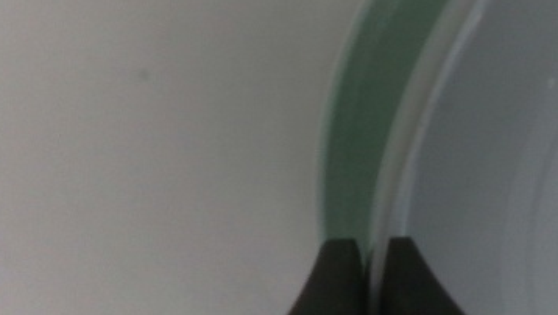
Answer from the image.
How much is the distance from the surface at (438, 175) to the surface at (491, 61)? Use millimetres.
~26mm
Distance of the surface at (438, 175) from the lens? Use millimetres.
~144mm
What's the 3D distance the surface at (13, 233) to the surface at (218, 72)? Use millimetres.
~60mm
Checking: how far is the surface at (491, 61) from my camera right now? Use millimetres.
~141mm
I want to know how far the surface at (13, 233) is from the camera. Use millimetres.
~174mm
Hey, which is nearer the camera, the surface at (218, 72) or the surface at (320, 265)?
the surface at (320, 265)
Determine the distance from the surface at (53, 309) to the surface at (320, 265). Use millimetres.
~94mm
